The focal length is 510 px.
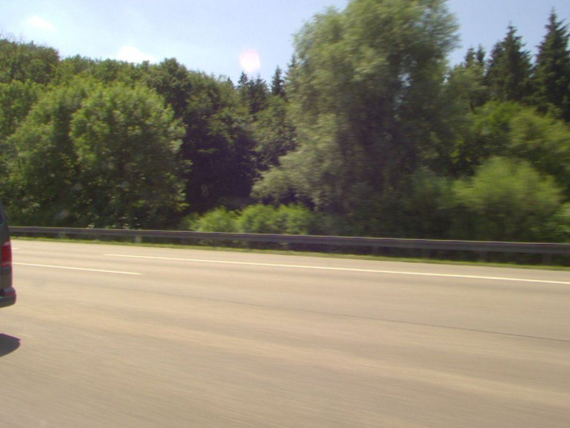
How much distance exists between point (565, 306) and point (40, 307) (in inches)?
296

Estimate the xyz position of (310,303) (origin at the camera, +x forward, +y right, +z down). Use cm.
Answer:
(823, 42, 139)

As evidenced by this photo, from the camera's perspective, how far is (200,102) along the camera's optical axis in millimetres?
51710

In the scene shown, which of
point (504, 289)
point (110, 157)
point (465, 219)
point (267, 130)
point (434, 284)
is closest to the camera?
point (504, 289)

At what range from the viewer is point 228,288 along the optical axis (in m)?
9.99

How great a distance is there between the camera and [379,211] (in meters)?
24.7

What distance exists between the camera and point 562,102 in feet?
153

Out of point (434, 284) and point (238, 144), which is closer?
point (434, 284)

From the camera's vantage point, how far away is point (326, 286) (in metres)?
10.3

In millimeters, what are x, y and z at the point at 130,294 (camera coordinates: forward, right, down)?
(9240, -2792, 1397)

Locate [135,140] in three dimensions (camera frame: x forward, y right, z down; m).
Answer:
(31.66, -9.25, -4.41)

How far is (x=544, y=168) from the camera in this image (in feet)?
80.3

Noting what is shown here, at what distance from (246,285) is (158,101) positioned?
3172 cm

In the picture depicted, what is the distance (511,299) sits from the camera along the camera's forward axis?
28.5 ft

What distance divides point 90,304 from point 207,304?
1905 millimetres

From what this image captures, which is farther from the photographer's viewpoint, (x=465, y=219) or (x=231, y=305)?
(x=465, y=219)

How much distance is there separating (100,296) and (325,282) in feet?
15.0

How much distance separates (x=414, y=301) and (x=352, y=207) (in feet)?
65.6

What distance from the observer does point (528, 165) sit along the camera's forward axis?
25.1 meters

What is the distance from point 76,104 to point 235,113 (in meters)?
16.1

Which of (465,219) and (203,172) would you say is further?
(203,172)

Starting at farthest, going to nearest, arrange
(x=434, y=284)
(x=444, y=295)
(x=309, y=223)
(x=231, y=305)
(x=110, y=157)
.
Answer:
(x=110, y=157)
(x=309, y=223)
(x=434, y=284)
(x=444, y=295)
(x=231, y=305)

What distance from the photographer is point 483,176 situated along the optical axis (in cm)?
2194
